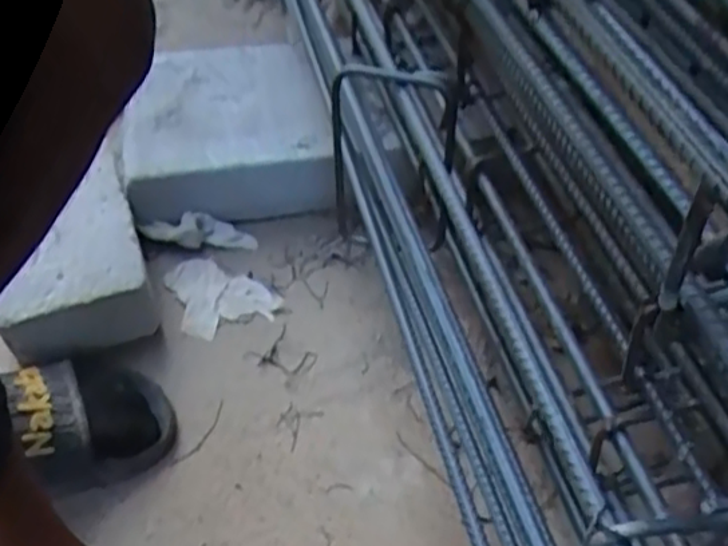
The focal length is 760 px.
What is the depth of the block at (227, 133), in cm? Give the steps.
Edges: (121, 133), (331, 133)
Actual size ≈ 22.1 cm
Apparent size = 331 − 121 = 210 px
Depth = focal length × actual size / apparent size = 760 × 22.1 / 210 = 80.0 cm
